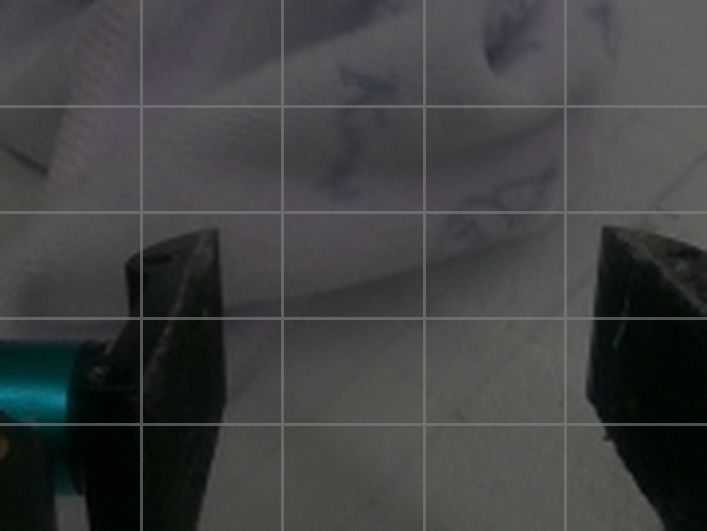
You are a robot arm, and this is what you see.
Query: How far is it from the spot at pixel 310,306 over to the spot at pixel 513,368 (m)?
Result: 0.044
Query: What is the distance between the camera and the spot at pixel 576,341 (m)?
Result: 0.171
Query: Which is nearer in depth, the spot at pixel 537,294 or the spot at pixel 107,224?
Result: spot at pixel 107,224
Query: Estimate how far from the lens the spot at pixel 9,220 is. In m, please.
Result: 0.199
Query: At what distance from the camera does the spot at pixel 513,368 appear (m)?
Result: 0.168
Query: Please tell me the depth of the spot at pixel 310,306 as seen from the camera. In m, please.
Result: 0.179
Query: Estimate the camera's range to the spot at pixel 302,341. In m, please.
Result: 0.174
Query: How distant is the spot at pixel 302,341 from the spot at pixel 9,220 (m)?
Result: 0.080
